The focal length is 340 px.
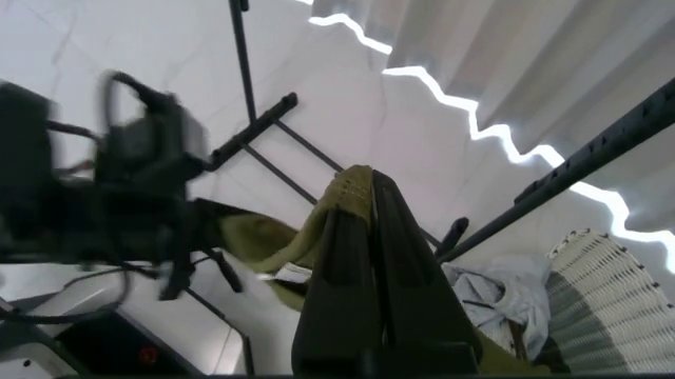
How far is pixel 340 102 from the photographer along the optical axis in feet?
4.098

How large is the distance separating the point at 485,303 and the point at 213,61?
1216 millimetres

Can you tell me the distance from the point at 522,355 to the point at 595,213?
0.976 metres

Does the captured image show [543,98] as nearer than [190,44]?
Yes

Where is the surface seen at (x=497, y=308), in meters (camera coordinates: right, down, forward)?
(0.232, 0.173, 0.479)

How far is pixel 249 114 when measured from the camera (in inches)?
41.52

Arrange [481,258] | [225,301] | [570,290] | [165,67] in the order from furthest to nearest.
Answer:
1. [165,67]
2. [481,258]
3. [225,301]
4. [570,290]

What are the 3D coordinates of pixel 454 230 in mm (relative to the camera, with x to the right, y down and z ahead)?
(367, 130, 1038)

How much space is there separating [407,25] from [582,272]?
94.7 cm

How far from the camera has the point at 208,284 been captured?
35.19 inches

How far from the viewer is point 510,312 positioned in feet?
1.528

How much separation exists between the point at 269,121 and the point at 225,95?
0.207 metres

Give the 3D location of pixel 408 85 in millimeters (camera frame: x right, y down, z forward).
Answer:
(290, -401, 1329)

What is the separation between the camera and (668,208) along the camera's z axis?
3.436 feet

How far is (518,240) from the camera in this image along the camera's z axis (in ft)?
3.559

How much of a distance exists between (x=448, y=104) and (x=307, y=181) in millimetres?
647

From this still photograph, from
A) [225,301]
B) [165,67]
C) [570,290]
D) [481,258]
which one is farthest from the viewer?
[165,67]

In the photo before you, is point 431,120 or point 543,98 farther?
point 431,120

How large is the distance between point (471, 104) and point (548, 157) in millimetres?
335

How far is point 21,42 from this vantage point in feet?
4.058

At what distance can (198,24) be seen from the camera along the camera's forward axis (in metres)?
1.348

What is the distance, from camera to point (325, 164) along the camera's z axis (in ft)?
3.676

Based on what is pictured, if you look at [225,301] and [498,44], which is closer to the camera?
[225,301]
